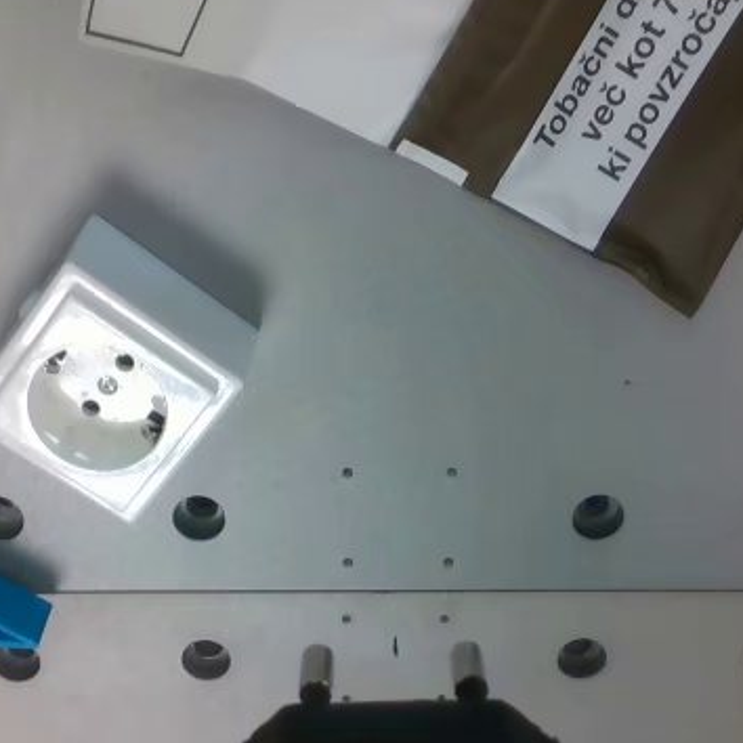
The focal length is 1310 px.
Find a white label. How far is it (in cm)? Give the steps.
Pixel: (664, 24)
Endpoints: (577, 54), (675, 115)
Apparent size = √((675 - 577)² + (115 - 54)²) = 115 px
True size ≈ 3.2 cm
Depth = focal length × true size / apparent size = 1310 × 3.2 / 115 = 36.5 cm
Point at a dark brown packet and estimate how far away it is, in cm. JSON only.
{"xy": [672, 234], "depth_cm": 37.8}
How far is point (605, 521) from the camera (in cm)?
44.7
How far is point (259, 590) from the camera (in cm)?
45.8
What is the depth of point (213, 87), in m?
0.378
